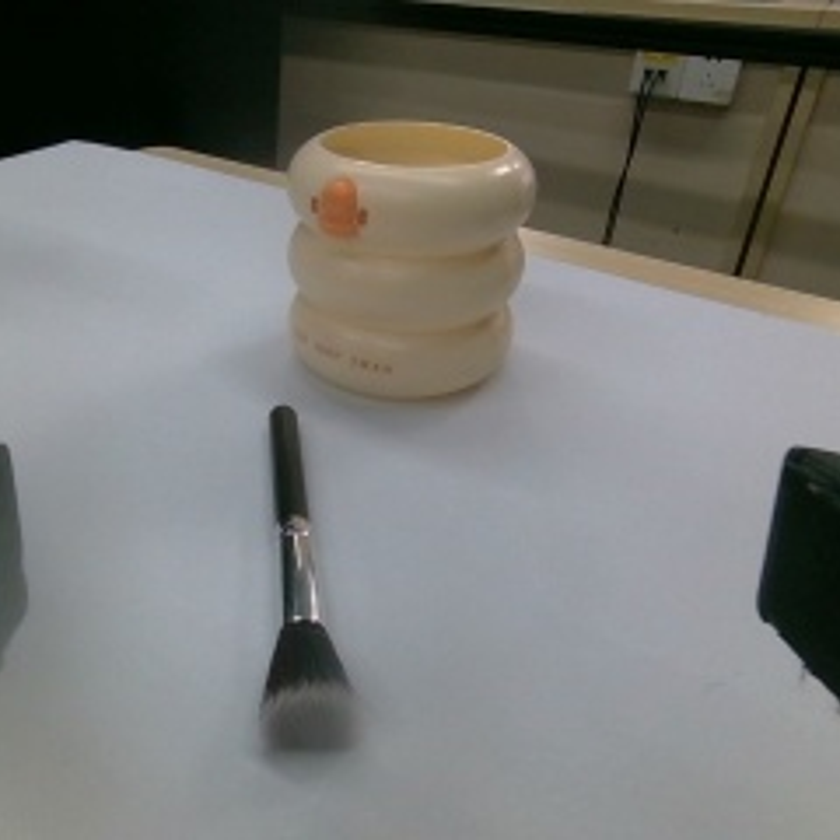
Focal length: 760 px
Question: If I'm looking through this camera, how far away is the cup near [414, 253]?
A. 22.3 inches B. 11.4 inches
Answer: B

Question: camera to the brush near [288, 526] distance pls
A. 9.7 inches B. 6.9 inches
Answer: A

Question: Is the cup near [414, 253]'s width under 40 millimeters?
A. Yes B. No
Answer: B

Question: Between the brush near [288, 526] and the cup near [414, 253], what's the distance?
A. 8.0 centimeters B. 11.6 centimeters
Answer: B

